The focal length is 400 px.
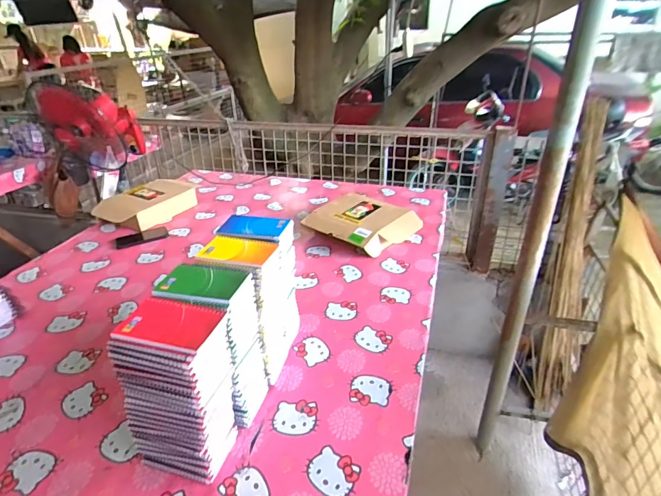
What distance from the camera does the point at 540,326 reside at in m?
1.696

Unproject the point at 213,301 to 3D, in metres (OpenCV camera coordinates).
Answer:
(-0.175, 0.080, 0.598)

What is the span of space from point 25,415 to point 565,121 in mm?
1363

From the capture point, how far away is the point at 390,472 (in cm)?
66.1

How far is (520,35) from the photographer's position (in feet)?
7.071

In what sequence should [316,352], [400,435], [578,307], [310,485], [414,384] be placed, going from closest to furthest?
1. [310,485]
2. [400,435]
3. [414,384]
4. [316,352]
5. [578,307]

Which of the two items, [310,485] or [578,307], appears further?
[578,307]

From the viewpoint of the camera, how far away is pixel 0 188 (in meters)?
2.166

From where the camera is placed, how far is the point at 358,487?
2.113 feet

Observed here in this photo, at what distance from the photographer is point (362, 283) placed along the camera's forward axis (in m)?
1.138

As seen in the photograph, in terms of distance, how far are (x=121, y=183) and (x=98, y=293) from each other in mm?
1408

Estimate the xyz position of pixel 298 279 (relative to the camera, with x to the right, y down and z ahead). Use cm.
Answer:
(-9.3, 9.1, 115.3)

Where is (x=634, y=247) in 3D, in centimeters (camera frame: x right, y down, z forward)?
(98.0, -0.1, 129.1)

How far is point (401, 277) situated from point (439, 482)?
3.172 ft

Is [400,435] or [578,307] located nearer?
[400,435]

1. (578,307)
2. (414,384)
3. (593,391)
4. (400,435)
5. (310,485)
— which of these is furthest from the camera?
(578,307)

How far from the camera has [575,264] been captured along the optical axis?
160.9cm

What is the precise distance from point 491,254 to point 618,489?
98.2 cm

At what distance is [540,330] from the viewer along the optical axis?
67.22 inches

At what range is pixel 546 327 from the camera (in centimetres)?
168.3

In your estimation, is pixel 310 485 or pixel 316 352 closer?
pixel 310 485

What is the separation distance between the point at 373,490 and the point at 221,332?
0.354 m

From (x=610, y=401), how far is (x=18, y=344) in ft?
5.771
